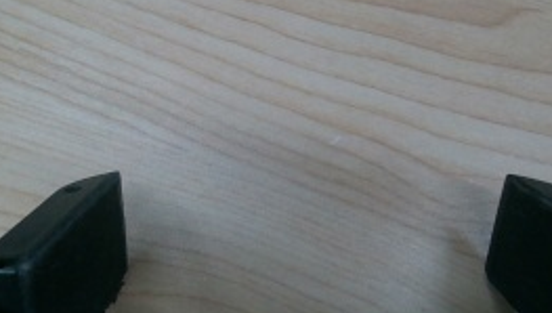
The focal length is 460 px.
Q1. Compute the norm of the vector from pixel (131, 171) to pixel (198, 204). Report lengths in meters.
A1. around 0.020 m

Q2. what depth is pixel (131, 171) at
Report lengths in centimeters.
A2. around 11.2 cm

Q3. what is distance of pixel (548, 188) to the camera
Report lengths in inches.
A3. around 3.2 in

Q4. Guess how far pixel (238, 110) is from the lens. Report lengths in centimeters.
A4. around 12.1 cm

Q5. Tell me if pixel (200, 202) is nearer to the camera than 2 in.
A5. no

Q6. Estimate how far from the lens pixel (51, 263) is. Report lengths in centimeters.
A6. around 6.4 cm

